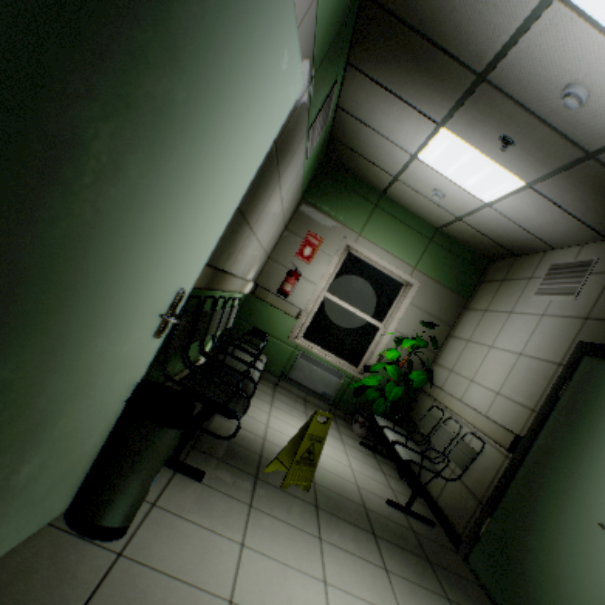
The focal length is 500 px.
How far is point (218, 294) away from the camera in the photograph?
4754 mm

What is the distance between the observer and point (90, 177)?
3.66 ft

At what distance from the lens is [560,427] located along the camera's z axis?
3692mm

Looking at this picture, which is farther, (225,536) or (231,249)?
(231,249)

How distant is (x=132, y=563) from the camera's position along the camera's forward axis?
2.03 m

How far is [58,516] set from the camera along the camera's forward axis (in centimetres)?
207

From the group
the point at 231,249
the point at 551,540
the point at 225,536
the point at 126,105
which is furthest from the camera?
the point at 231,249

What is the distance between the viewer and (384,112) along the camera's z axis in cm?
500

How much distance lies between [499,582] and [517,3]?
381 centimetres

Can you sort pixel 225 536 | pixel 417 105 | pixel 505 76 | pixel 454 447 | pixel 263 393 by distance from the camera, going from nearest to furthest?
pixel 225 536, pixel 505 76, pixel 417 105, pixel 454 447, pixel 263 393

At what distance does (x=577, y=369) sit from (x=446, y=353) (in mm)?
3358

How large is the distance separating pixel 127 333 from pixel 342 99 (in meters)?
4.30

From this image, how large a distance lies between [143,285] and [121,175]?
0.51 meters

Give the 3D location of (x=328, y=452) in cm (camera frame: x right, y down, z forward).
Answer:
(30, 164, 523)

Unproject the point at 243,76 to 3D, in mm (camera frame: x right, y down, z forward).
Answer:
(-159, -651, 1563)

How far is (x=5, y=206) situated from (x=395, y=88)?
4.13 m

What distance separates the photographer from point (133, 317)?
1.73m

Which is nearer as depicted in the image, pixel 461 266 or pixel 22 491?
pixel 22 491

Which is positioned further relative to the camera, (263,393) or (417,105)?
(263,393)

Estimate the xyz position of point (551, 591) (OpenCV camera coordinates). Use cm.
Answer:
(162, 189, 287)

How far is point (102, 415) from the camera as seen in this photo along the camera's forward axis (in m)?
1.95

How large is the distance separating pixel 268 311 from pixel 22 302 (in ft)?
21.1

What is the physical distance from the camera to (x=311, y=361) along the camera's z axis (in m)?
7.49
